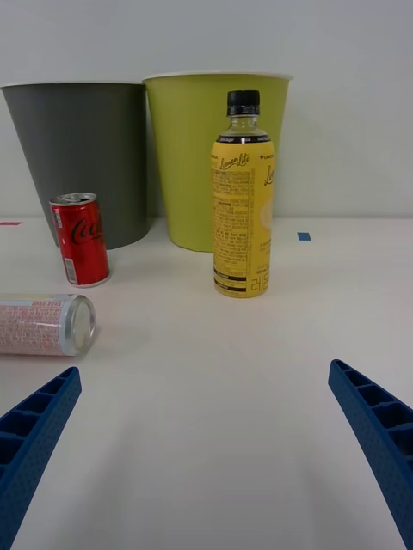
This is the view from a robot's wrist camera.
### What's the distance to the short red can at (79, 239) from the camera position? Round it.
Approx. 38 centimetres.

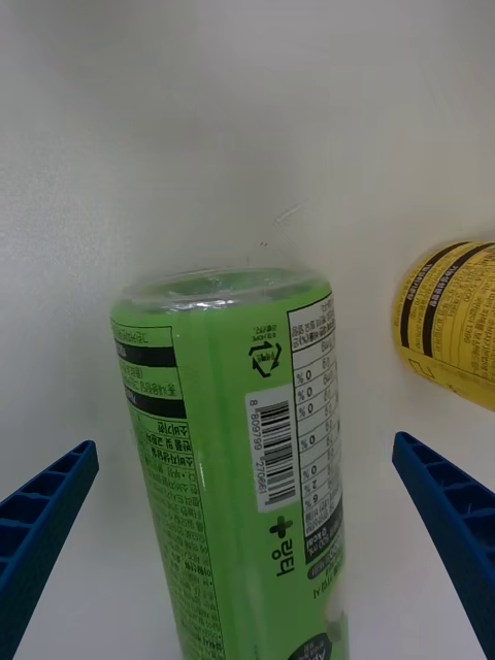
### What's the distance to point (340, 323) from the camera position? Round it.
Approx. 17 centimetres.

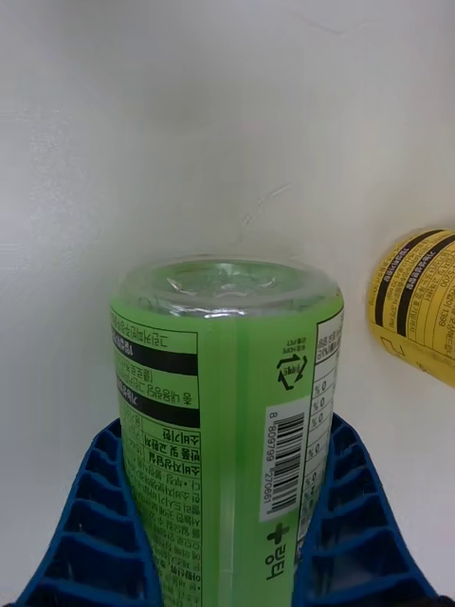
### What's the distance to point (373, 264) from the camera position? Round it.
Approx. 17 centimetres.

